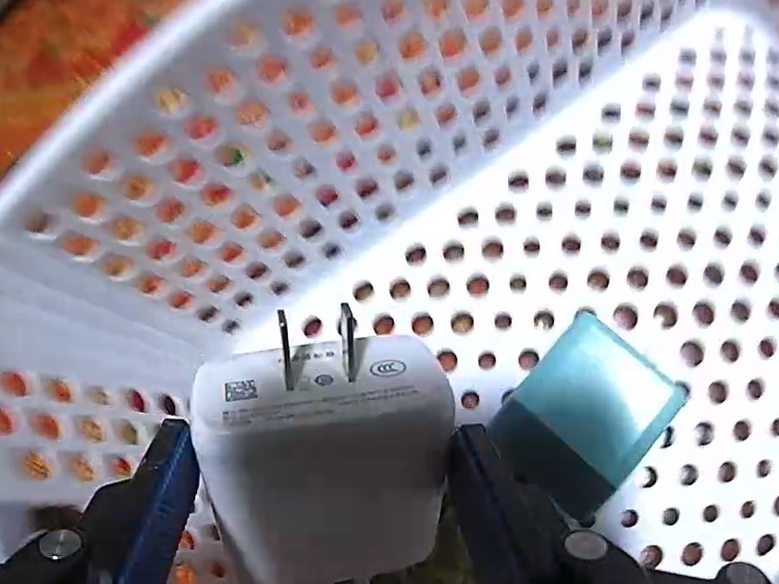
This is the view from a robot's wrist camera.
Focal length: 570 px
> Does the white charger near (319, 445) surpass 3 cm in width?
Yes.
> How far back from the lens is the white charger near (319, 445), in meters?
I'd say 0.105 m.
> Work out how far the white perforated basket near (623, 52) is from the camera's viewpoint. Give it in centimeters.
About 20.8 cm.
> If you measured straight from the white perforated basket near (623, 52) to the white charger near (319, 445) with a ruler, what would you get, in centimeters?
My estimate is 21.4 cm.
